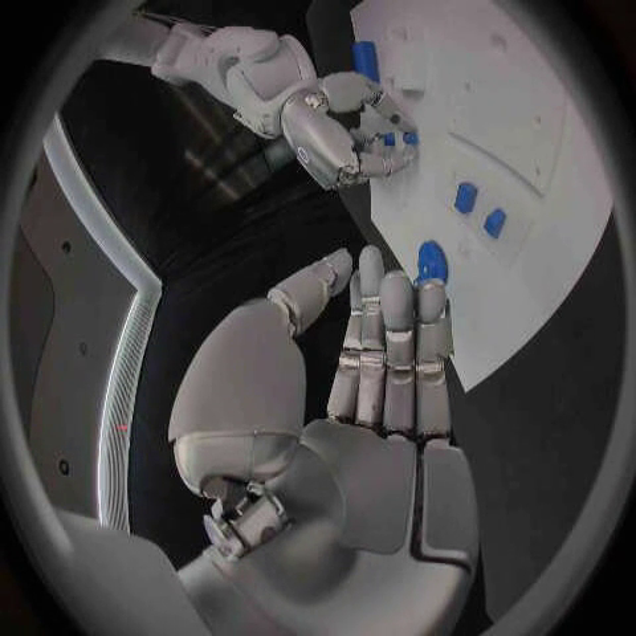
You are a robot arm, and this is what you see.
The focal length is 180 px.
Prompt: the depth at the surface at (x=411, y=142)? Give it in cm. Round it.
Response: The surface at (x=411, y=142) sits about 17 cm away.

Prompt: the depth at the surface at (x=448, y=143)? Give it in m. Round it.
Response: Roughly 0.13 m.

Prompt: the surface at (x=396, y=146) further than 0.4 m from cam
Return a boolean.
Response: false

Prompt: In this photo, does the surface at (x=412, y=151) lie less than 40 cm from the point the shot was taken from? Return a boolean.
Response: true

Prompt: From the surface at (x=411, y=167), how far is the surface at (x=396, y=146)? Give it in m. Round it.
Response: Around 0.04 m, point to point.

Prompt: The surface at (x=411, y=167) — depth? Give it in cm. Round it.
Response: Approximately 20 cm.

